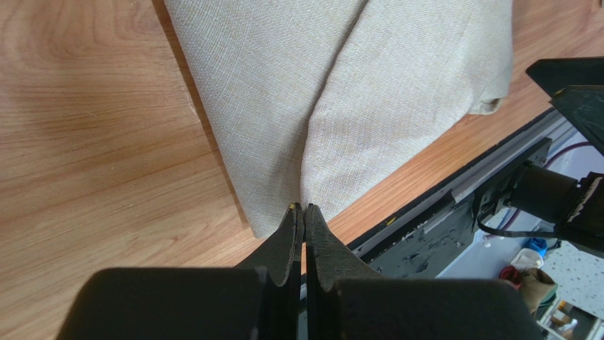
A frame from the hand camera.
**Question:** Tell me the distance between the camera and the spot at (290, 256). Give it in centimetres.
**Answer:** ~8.5 centimetres

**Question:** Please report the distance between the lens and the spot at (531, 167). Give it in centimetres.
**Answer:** ~39.8 centimetres

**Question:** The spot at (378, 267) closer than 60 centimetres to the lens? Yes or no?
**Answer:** yes

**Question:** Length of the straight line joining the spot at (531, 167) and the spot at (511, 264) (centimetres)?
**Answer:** ~36.7 centimetres

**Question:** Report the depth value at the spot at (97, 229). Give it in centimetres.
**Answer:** ~12.3 centimetres

